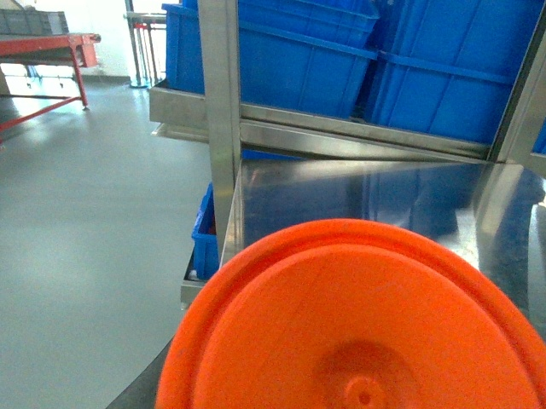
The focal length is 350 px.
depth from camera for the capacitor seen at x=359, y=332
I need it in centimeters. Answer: 8.3 cm
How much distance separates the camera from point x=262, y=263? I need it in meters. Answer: 0.087 m
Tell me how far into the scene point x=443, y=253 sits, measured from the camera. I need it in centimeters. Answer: 8.5 cm
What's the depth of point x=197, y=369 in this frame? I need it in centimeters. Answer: 7.4 cm
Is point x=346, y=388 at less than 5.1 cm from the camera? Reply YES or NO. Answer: NO
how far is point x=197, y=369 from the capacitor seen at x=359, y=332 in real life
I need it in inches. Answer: 1.5 in
